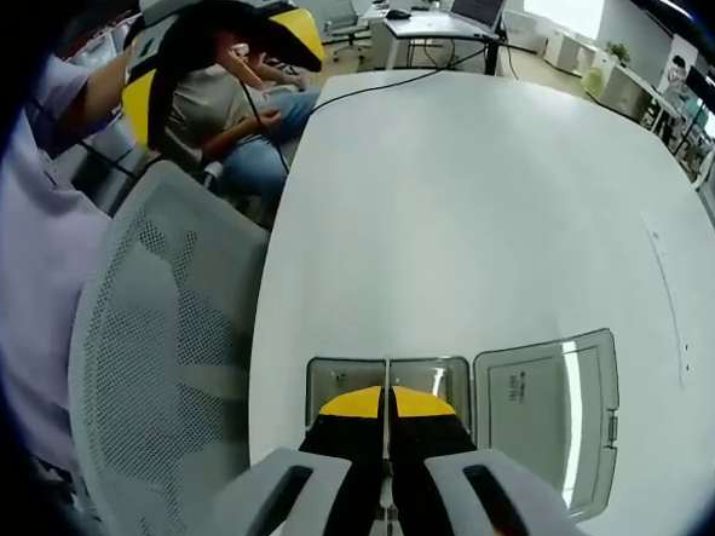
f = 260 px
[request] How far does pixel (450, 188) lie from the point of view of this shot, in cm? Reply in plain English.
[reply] Pixel (450, 188) is at a depth of 28.2 centimetres.
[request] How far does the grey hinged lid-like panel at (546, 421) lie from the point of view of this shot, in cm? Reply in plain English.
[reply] The grey hinged lid-like panel at (546, 421) is at a depth of 12.0 centimetres.
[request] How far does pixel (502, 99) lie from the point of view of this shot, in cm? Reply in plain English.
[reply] Pixel (502, 99) is at a depth of 37.8 centimetres.
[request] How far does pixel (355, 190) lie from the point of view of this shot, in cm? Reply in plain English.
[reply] Pixel (355, 190) is at a depth of 30.0 centimetres.
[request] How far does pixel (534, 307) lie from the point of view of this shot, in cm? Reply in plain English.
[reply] Pixel (534, 307) is at a depth of 20.4 centimetres.
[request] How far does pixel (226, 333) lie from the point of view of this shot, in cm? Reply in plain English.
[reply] Pixel (226, 333) is at a depth of 23.9 centimetres.
